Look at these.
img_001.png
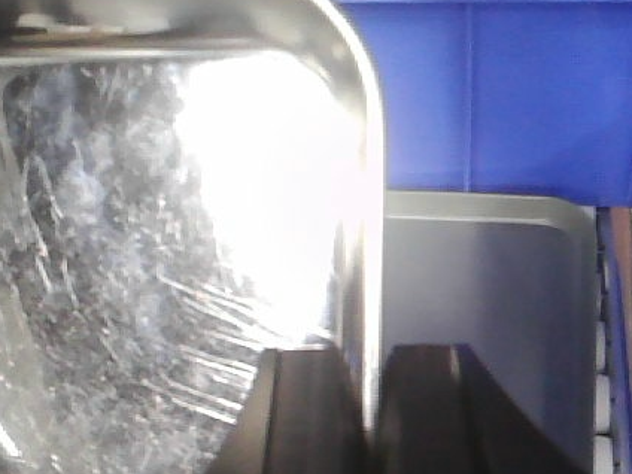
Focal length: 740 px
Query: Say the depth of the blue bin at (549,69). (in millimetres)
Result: 385 millimeters
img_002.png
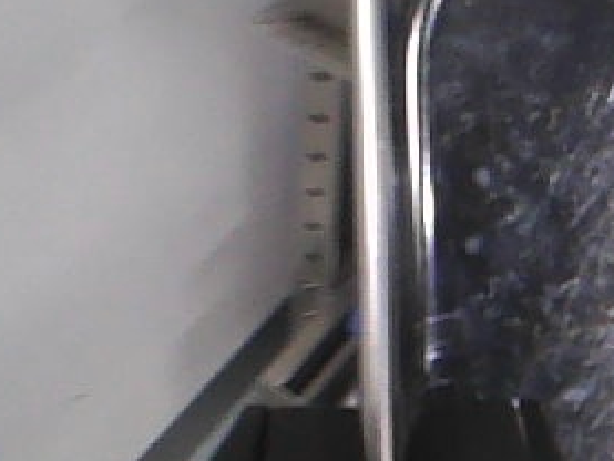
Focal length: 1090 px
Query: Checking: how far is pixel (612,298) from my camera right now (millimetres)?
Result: 174 millimeters
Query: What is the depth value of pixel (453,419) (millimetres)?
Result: 102 millimeters
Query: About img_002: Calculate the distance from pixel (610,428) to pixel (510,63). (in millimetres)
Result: 60 millimeters
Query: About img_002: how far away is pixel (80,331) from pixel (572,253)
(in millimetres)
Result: 764 millimeters
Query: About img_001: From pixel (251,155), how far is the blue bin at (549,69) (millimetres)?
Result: 267 millimeters
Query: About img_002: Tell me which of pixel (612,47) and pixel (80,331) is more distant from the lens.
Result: pixel (80,331)
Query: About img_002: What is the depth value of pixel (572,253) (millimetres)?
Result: 174 millimeters
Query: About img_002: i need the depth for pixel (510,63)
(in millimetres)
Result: 175 millimeters
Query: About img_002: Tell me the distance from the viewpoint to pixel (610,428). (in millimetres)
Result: 171 millimeters
